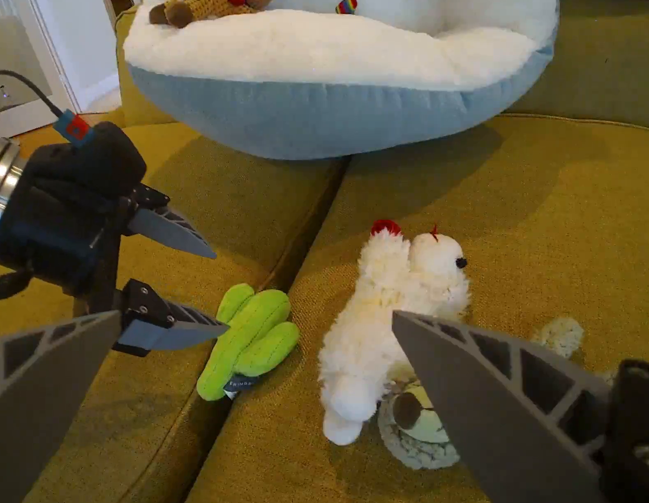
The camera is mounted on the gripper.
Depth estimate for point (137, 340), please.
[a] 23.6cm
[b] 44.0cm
[a]

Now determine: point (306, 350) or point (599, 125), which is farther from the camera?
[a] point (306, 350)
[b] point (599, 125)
[b]

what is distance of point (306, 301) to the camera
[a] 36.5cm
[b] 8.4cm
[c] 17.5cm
[a]

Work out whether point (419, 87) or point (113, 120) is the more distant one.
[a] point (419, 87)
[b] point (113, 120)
[b]

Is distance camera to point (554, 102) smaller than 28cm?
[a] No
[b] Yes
[a]

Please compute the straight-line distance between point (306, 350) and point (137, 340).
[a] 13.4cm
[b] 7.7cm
[a]

